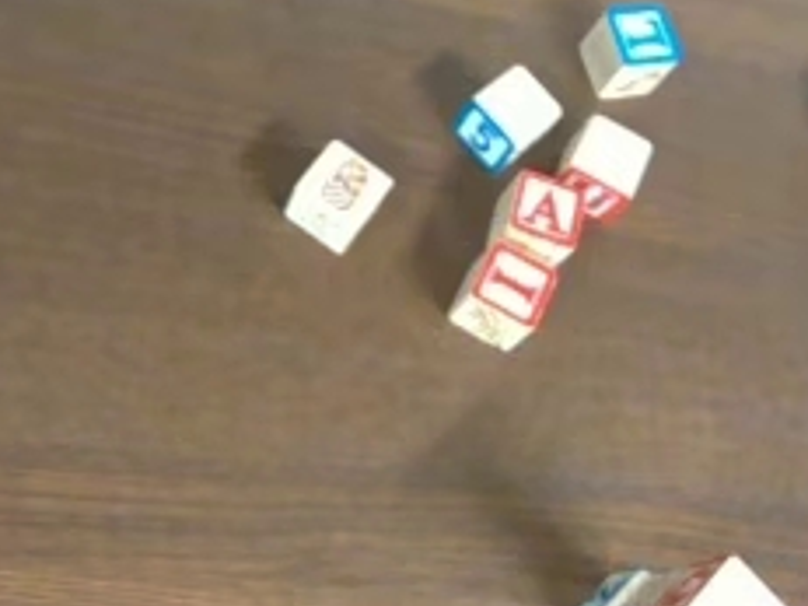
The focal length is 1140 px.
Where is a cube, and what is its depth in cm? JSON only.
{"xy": [631, 50], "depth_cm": 52.4}
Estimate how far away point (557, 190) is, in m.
0.490
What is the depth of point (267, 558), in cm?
44.0
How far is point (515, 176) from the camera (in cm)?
52.3
